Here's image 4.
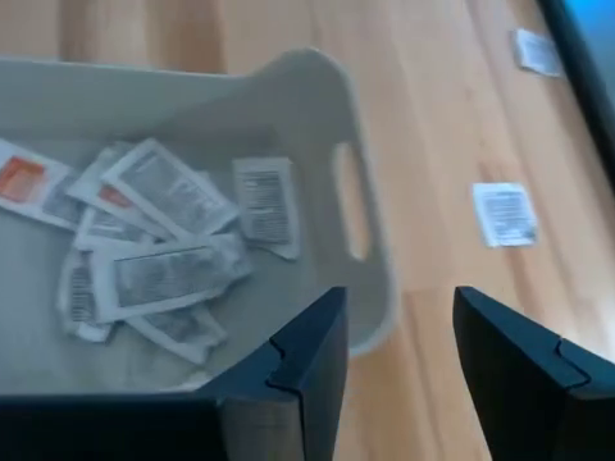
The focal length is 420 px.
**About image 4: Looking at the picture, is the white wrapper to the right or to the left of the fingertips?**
left

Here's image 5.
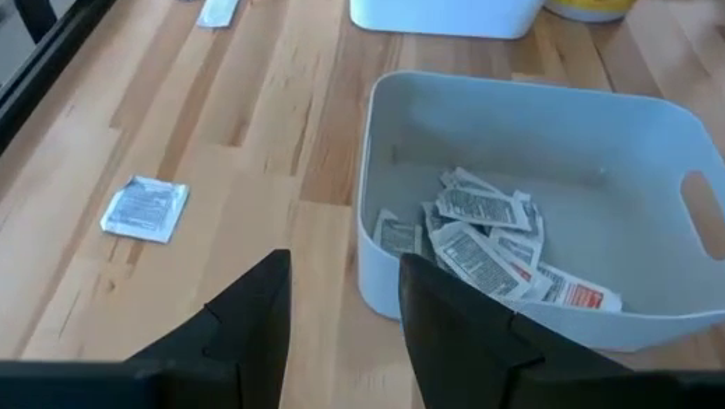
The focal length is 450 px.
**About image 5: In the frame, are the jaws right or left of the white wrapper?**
right

